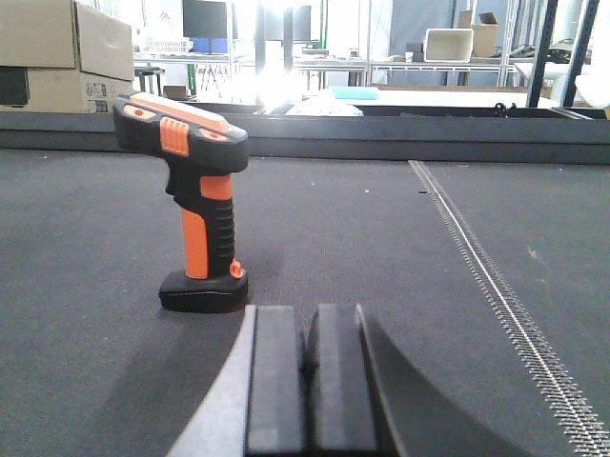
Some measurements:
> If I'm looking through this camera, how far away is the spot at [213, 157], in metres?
0.350 metres
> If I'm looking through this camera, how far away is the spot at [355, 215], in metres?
0.642 metres
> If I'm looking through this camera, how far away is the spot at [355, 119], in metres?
0.910 metres
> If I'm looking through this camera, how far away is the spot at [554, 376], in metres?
0.339 metres
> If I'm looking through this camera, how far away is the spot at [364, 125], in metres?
0.906 metres
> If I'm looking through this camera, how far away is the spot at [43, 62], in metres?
0.921 metres
